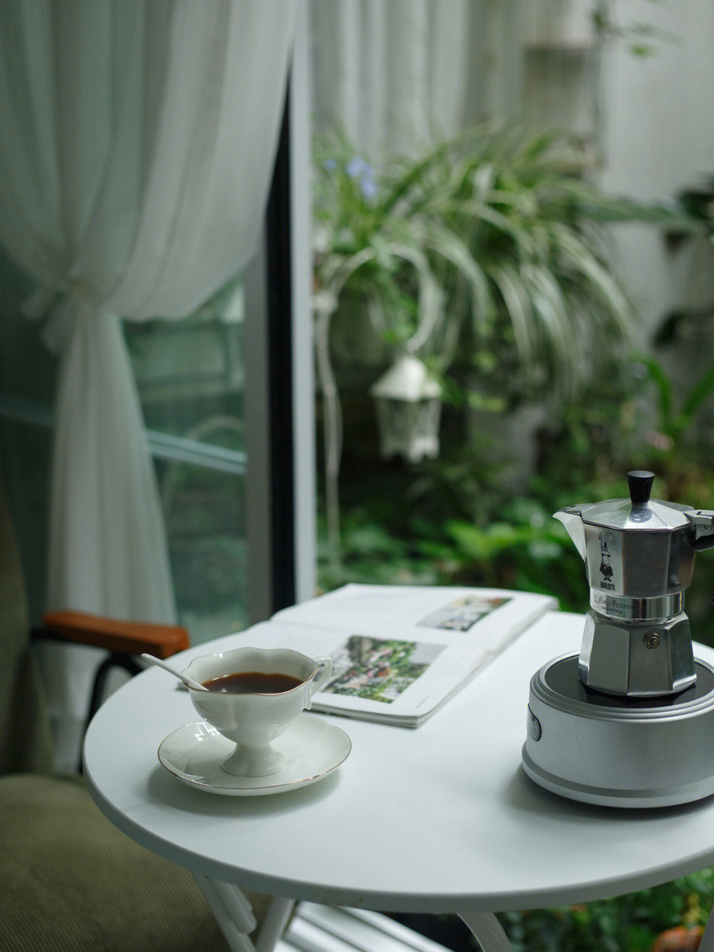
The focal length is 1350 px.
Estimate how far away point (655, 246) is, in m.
2.54
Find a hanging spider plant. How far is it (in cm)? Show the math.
Pixel: (471, 264)
Edge pixels: (317, 250), (620, 283)
Size in the image = sqrt((620 - 317)^2 + (283 - 250)^2) = 305 px
Real size: about 55.8 cm
Distance from the camera = focal length * real size / size in the image = 1350 * 55.8 / 305 = 247.0 cm
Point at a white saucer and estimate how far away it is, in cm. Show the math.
Pixel: (213, 748)
Edge pixels: (160, 761), (348, 752)
Size in the image = sqrt((348 - 160)^2 + (761 - 752)^2) = 188 px
Real size: about 14.4 cm
Distance from the camera = focal length * real size / size in the image = 1350 * 14.4 / 188 = 103.4 cm
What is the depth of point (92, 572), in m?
1.90
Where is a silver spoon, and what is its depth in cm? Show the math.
Pixel: (175, 673)
Edge pixels: (143, 654), (207, 690)
Size in the image = sqrt((207 - 143)^2 + (690 - 654)^2) = 73 px
Real size: about 5.3 cm
Distance from the camera = focal length * real size / size in the image = 1350 * 5.3 / 73 = 98.0 cm
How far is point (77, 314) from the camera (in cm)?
190.6
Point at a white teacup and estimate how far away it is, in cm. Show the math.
Pixel: (256, 705)
Edge pixels: (222, 765), (290, 649)
Size in the image = sqrt((290 - 222)^2 + (765 - 649)^2) = 134 px
Real size: about 10.0 cm
Distance from the camera = focal length * real size / size in the image = 1350 * 10.0 / 134 = 100.7 cm
